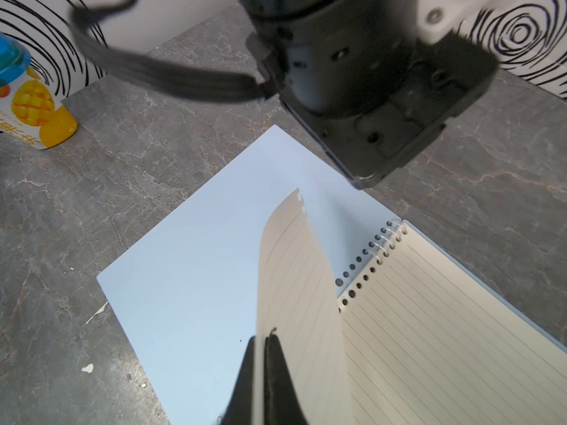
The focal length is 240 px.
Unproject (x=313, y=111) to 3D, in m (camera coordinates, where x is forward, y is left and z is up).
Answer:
(0.116, -0.014, 0.046)

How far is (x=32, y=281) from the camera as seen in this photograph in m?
0.230

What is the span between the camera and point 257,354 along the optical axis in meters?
0.080

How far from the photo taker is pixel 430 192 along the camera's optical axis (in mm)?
263

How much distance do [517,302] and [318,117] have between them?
235 millimetres

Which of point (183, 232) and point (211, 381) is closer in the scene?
point (211, 381)

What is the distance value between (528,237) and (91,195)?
0.464 meters

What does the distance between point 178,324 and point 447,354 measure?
23.0 centimetres

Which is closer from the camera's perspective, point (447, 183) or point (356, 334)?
point (356, 334)

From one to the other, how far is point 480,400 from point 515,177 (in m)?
0.204

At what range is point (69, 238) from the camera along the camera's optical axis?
9.81 inches

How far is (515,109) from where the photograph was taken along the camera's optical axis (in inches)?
11.97

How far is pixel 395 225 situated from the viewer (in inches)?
9.76

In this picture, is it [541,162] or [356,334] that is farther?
[541,162]

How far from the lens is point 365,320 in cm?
21.4

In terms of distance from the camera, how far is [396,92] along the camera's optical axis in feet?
0.359

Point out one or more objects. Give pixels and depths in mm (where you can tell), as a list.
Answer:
- open blue notebook (187, 264): 235 mm
- page (294, 287)
- coil (381, 243): 241 mm

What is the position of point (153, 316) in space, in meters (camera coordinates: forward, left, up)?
(0.216, 0.124, -0.092)
